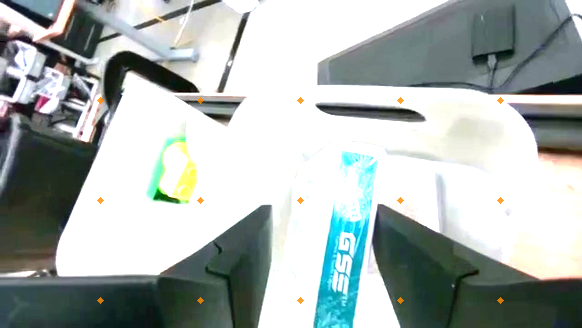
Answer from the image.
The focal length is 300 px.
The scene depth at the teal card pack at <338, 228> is 10 cm.
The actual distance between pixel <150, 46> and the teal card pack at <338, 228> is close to 246 cm.
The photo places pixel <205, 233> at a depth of 17 cm.
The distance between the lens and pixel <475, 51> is 50 cm.
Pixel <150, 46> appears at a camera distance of 214 cm.
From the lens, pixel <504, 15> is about 49 cm away.
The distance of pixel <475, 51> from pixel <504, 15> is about 7 cm.
